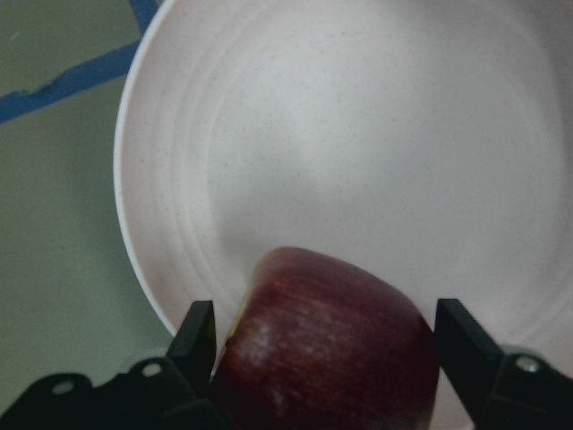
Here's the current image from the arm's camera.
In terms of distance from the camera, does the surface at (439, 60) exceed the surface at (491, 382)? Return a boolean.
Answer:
True
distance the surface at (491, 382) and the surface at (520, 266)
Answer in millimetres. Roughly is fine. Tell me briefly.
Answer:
Around 82 mm.
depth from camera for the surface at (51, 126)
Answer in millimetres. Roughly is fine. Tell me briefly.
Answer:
Roughly 177 mm.
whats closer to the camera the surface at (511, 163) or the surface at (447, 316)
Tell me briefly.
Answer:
Looks like the surface at (447, 316).
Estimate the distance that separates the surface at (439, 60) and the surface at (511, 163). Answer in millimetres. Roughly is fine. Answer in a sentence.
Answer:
That's roughly 49 mm.
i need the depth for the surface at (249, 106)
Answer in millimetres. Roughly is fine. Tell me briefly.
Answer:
About 162 mm.
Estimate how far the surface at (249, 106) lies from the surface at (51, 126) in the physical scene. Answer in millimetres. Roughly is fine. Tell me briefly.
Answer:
Straight line: 87 mm.
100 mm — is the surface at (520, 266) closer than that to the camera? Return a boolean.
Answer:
False
